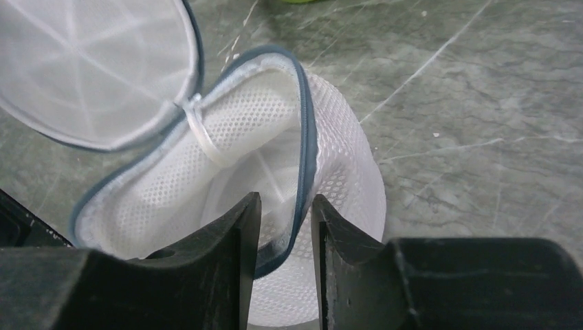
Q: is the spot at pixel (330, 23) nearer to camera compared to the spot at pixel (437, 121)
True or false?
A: false
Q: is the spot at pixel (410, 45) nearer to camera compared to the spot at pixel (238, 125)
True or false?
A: false
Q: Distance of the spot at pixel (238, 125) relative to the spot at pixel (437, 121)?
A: approximately 6.2 inches
